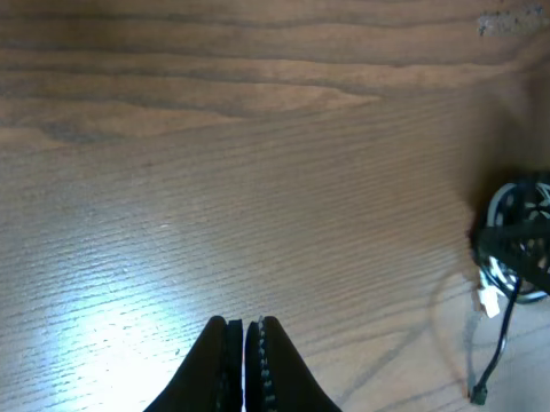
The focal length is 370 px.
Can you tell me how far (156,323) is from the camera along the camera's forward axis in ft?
0.70

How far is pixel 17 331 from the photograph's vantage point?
0.18 metres

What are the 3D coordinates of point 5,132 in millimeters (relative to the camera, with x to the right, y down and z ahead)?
(-132, -36, 171)

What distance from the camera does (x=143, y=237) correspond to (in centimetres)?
20.6

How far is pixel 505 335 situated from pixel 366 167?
8.71 inches

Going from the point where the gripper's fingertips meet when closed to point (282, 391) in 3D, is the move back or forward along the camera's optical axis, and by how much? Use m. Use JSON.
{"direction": "back", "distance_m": 0.035}

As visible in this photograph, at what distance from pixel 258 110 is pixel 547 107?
0.894 feet

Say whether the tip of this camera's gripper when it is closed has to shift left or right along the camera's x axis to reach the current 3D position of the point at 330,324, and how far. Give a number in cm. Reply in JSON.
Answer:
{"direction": "right", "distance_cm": 4.8}

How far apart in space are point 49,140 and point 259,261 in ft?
0.45

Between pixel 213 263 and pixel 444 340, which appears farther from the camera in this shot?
pixel 444 340

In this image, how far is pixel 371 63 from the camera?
258 mm

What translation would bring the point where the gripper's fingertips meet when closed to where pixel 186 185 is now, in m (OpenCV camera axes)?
(-0.043, -0.045, 0.118)

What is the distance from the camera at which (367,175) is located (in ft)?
0.88

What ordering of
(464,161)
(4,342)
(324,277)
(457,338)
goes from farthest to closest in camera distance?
(457,338), (464,161), (324,277), (4,342)

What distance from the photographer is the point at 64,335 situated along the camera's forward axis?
0.19 metres

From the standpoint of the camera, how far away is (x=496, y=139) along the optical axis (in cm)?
31.9

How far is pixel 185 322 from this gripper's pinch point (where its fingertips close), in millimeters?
141

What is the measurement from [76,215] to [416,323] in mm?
262

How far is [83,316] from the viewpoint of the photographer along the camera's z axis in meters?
0.20

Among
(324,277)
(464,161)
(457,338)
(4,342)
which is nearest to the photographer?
(4,342)

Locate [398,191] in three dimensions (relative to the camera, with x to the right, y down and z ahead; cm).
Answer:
(8.9, -1.0, 28.1)

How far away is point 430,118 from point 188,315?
222mm

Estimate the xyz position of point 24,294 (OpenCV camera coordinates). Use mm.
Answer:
(-131, 46, 183)

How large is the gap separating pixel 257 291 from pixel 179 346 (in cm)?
5.9

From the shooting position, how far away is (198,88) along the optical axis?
0.21 meters

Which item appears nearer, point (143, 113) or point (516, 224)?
point (143, 113)

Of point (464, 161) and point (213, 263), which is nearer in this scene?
point (213, 263)
